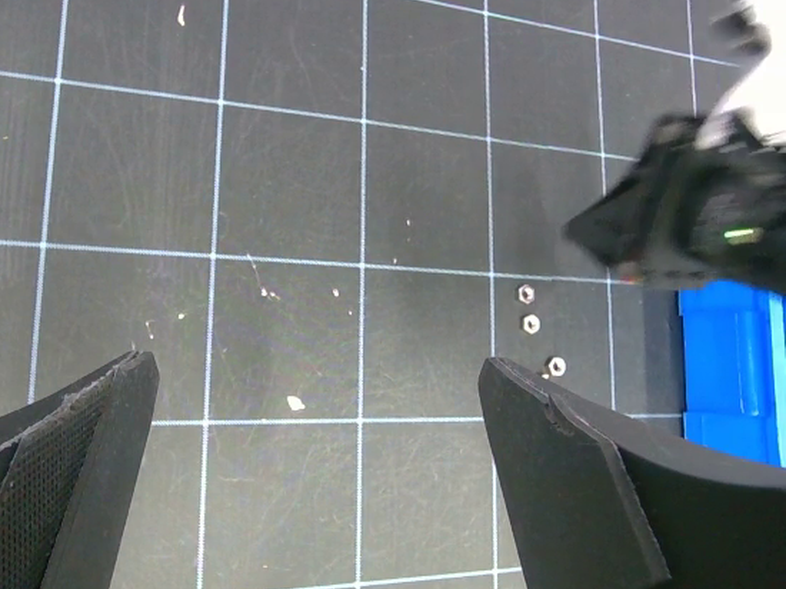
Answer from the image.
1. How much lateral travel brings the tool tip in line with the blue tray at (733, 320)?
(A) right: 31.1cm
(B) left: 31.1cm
(A) right: 31.1cm
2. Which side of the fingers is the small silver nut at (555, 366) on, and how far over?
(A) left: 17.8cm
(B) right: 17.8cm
(B) right: 17.8cm
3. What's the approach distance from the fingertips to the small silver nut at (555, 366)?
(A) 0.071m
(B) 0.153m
(B) 0.153m
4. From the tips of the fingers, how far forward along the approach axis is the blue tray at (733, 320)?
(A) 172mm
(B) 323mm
(A) 172mm
